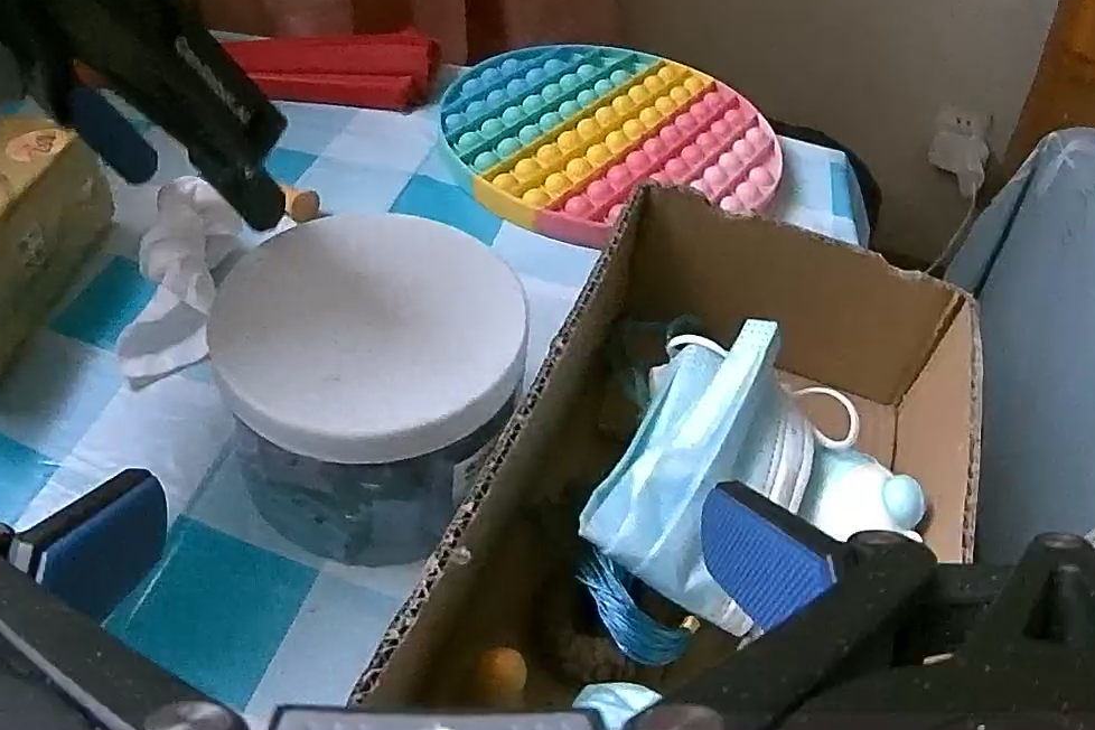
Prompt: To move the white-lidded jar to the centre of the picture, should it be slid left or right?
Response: right

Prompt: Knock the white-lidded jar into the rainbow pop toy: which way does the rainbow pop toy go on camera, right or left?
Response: right

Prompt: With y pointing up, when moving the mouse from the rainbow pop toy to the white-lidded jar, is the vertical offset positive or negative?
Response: negative

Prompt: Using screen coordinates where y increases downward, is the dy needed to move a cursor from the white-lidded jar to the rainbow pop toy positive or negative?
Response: negative

